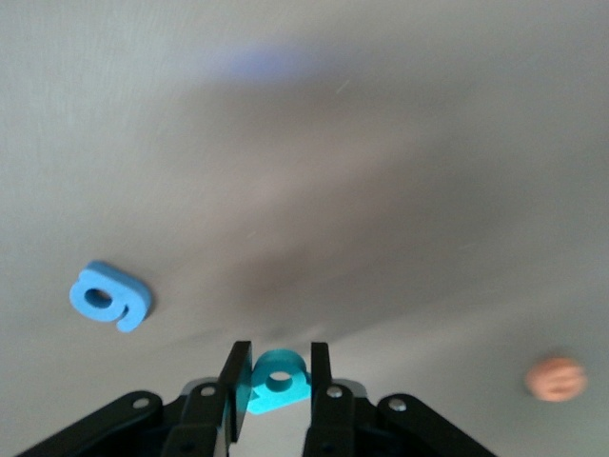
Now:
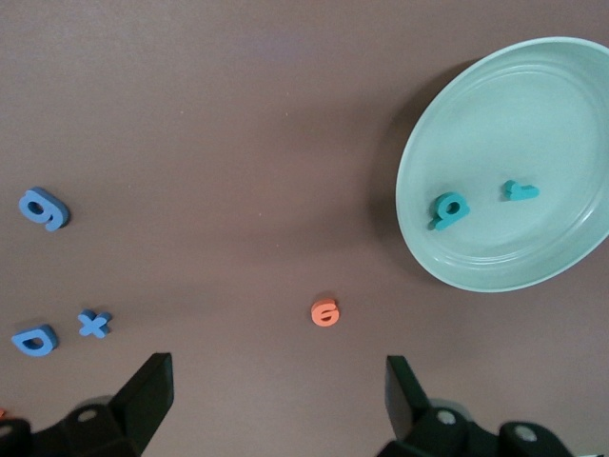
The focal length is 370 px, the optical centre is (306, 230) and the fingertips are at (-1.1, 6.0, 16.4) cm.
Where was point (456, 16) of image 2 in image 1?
out of view
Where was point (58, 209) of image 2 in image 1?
[136, 294]
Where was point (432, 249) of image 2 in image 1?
out of view
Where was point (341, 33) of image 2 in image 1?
out of view
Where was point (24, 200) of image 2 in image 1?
[78, 288]
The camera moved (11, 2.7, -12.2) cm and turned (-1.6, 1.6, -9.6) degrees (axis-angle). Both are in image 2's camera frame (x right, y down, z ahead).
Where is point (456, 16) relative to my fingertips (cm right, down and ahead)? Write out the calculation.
Same point in image 1: out of view, so can't triangulate
Depth by eye ~ 25.5 cm
Right of the camera ~ 10.4 cm
Down from the camera ~ -14.9 cm
Offset = (right, down, depth) - fingertips = (10.4, -14.9, 25.5) - (-1.1, 6.0, 16.4) = (11.5, -20.9, 9.1) cm
Would the fingertips close on that exact spot? no
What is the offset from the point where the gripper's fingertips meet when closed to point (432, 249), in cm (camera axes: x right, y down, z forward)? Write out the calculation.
Same point in image 1: out of view, so can't triangulate
Depth by eye ~ 31.4 cm
Right of the camera = (x - centre x) * depth / focal length = (432 - 306) * 31.4 / 370 = 10.7 cm
Down from the camera = (y - centre y) * depth / focal length = (249 - 230) * 31.4 / 370 = 1.6 cm
Offset = (right, down, depth) - fingertips = (10.7, 1.6, 31.4) - (-1.1, 6.0, 16.4) = (11.8, -4.4, 15.0) cm
Would the fingertips close on that exact spot? no
